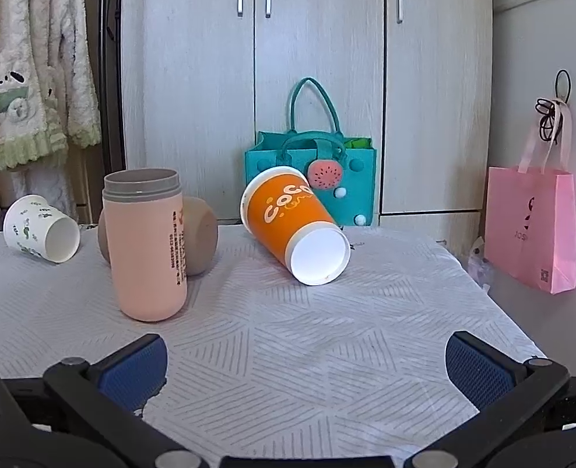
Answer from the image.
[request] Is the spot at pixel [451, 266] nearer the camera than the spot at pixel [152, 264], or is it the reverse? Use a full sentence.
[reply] In the depth comparison of the spot at pixel [451, 266] and the spot at pixel [152, 264], the closer one is the spot at pixel [152, 264].
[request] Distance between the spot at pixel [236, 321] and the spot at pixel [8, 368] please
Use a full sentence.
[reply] The distance from the spot at pixel [236, 321] to the spot at pixel [8, 368] is 0.182 meters.
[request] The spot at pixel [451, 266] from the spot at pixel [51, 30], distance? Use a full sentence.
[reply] The spot at pixel [451, 266] and the spot at pixel [51, 30] sit about 1.000 meters from each other.
